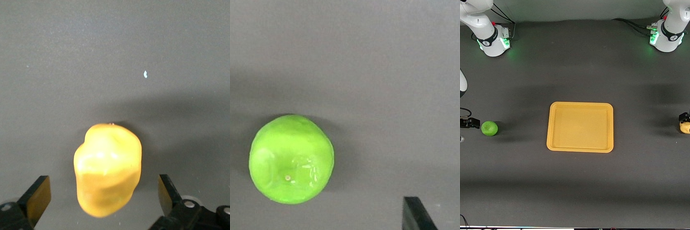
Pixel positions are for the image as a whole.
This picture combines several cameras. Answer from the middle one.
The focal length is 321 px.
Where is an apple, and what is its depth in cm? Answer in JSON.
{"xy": [291, 159], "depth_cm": 25.2}
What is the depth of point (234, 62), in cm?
30.4
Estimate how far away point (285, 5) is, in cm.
29.2
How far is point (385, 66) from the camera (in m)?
0.30
